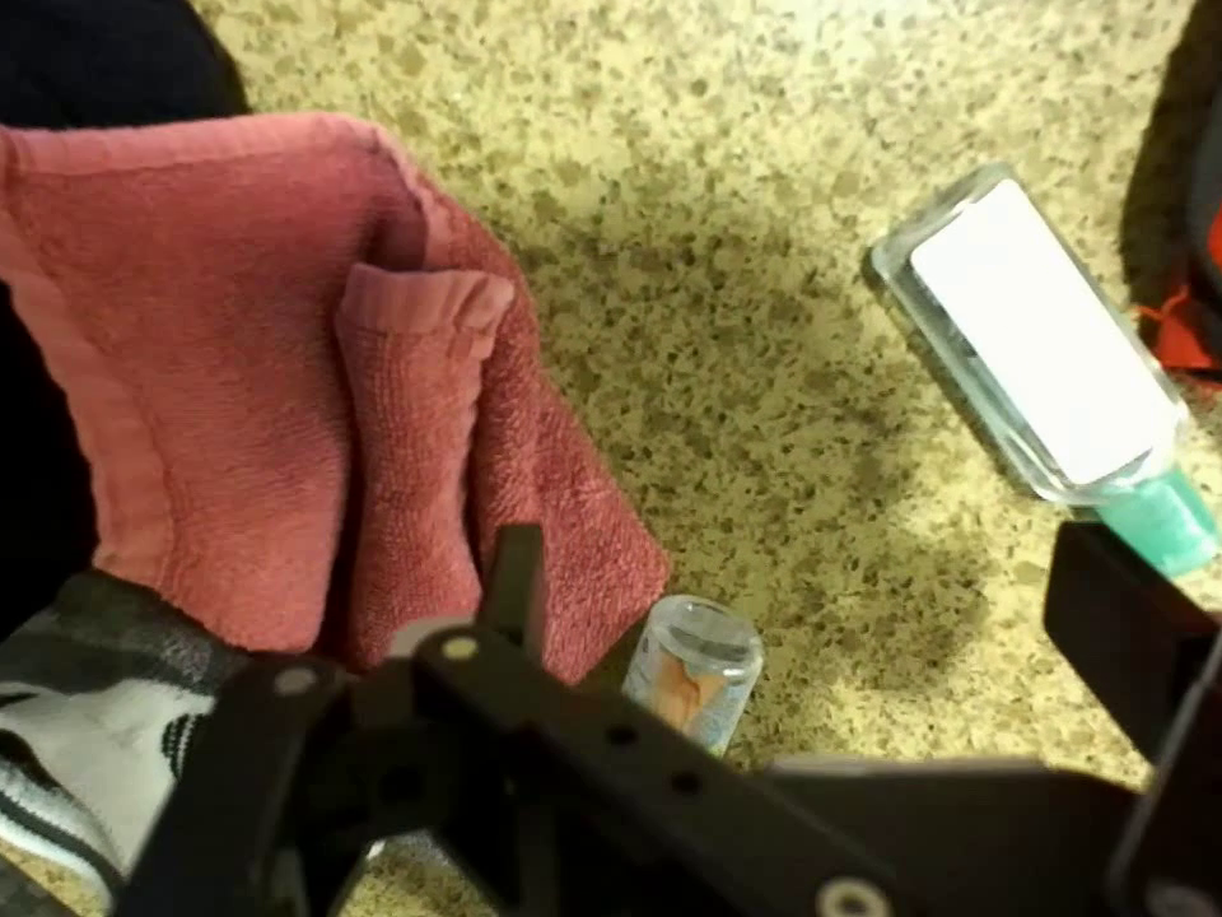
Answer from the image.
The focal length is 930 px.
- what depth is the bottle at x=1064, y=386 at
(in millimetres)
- About 225 mm from the camera.
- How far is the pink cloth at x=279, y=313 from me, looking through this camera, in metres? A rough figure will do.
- The depth is 0.21 m.
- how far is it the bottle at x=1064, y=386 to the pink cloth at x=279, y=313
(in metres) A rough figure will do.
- Looks like 0.19 m.
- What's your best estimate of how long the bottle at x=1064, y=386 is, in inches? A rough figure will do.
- 5 in or so.
